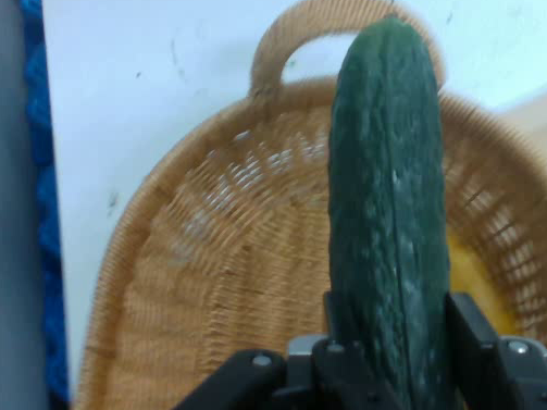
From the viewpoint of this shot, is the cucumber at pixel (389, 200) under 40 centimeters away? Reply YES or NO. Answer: YES
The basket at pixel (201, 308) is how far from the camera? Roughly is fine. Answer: 42 centimeters
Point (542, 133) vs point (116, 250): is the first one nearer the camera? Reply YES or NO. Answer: NO
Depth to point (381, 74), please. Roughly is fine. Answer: 17 centimeters
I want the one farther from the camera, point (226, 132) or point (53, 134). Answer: point (53, 134)
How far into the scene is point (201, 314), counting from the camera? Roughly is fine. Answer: 42 centimeters
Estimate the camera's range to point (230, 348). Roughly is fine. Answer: 41 centimeters
